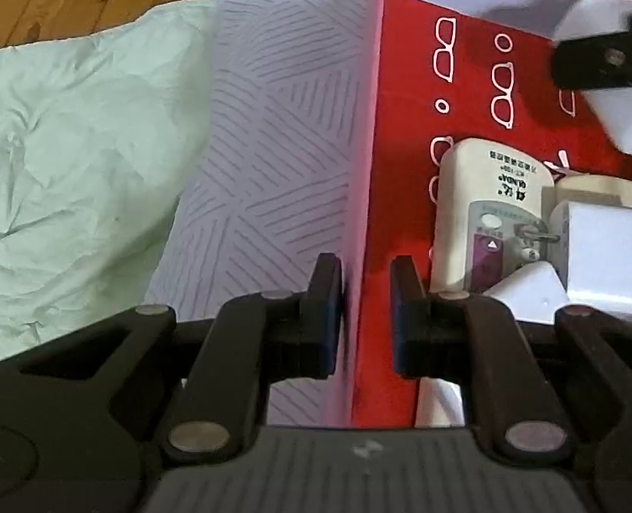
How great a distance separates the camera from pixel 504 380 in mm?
75

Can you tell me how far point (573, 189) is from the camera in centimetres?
22.6

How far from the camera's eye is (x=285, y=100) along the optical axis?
0.886ft

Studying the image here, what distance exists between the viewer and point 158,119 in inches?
25.06

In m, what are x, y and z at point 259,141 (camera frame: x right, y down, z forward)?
(-0.026, -0.053, 0.262)

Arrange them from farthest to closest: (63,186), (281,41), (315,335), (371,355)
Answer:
(63,186)
(281,41)
(371,355)
(315,335)

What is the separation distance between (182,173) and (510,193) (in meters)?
0.470

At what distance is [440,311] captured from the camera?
0.101 meters

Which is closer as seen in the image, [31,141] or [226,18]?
[226,18]

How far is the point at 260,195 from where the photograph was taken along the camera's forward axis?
252 millimetres

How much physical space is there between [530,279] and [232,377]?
132mm

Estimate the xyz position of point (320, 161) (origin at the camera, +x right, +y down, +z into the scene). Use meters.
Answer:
(0.002, -0.043, 0.257)

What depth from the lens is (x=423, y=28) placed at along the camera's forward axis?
0.241 metres

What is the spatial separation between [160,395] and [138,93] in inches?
24.70

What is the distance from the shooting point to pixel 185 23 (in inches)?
26.25

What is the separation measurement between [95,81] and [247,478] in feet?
2.230

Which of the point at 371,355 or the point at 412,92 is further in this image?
the point at 412,92

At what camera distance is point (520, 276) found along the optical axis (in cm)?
18.3

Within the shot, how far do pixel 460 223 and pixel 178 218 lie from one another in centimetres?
12.4

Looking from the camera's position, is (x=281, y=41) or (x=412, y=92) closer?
(x=412, y=92)

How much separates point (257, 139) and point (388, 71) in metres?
0.070

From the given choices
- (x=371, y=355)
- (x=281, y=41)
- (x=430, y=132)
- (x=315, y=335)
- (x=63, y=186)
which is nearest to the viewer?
(x=315, y=335)

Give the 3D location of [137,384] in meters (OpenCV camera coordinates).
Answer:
(-0.026, 0.019, 0.080)
